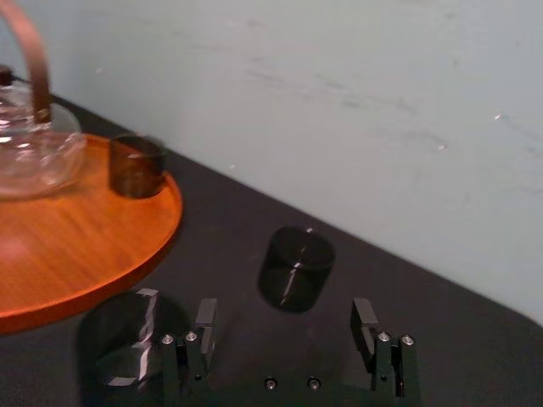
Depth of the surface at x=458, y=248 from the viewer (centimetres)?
About 45.1 cm
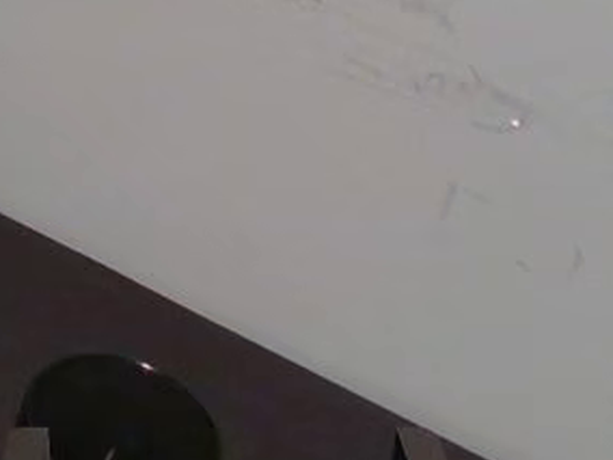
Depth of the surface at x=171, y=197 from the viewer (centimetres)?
About 43.9 cm
